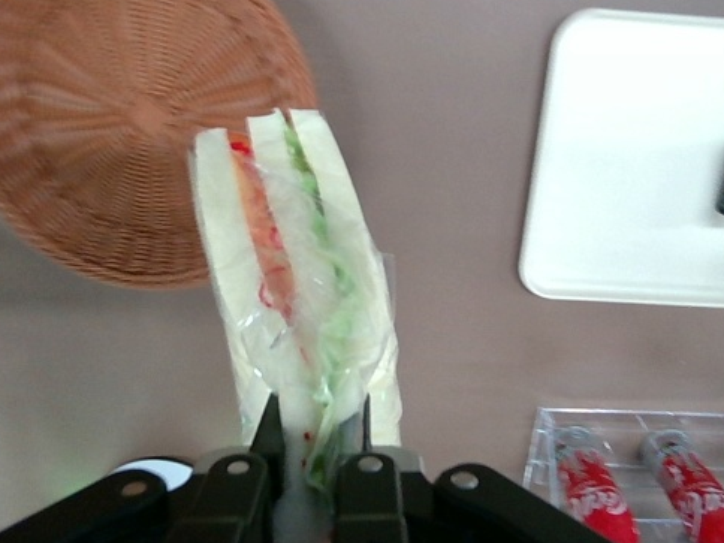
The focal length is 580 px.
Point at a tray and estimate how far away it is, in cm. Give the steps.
Position in the image: (651, 96)
Edge pixels: (691, 304), (706, 18)
Span in the image = √((706 − 691)² + (304 − 18)²) = 286 px
Real span ≈ 27.2 cm
Depth = focal length × real span ÷ span in the image = 580 × 27.2 ÷ 286 = 55.2 cm
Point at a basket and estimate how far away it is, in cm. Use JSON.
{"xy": [109, 38], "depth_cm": 47.8}
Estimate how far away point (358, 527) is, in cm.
9.0
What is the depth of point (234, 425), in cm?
62.7
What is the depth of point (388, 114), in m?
0.516
